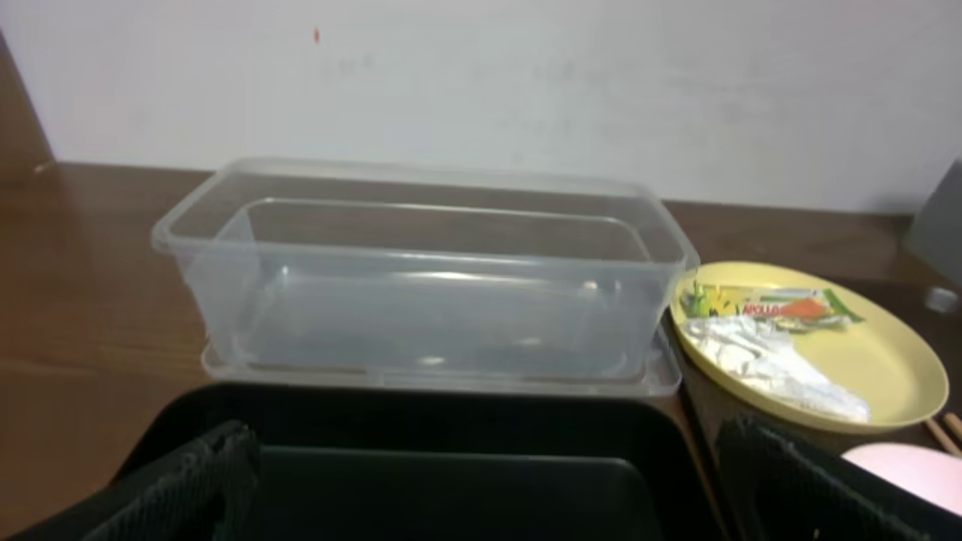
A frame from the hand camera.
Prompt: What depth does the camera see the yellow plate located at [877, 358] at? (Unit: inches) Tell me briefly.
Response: The yellow plate sits about 14.3 inches away.

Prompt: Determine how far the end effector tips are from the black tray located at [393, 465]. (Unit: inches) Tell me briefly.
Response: roughly 7.7 inches

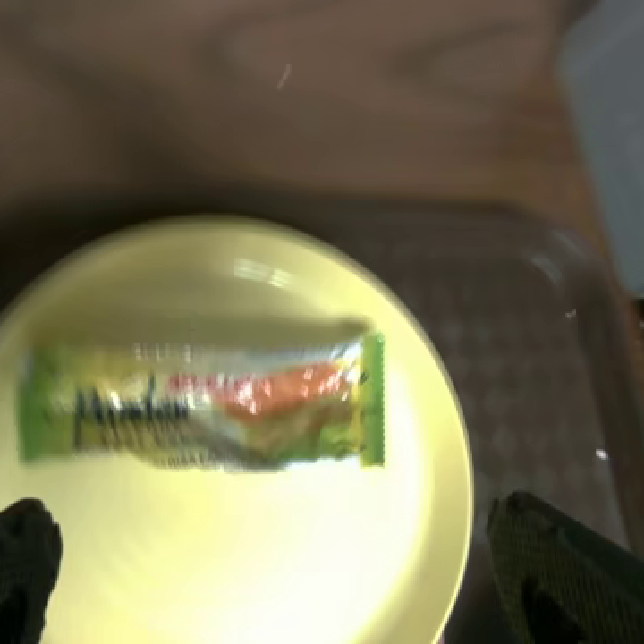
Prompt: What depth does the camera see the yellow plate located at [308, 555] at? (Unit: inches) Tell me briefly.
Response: The yellow plate sits about 8.5 inches away.

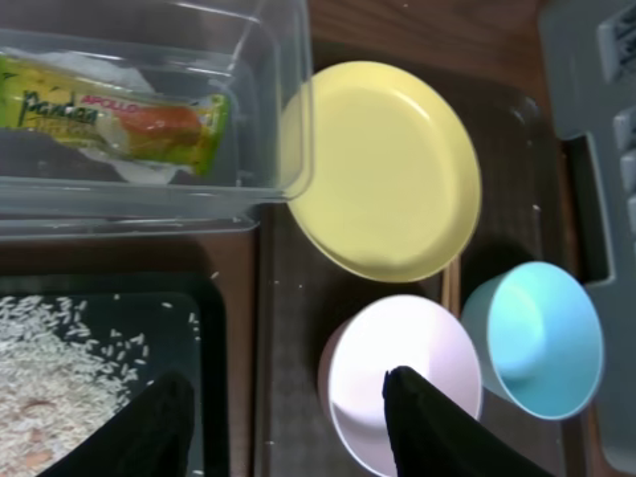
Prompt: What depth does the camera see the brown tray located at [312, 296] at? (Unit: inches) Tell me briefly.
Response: The brown tray located at [312, 296] sits about 12.8 inches away.

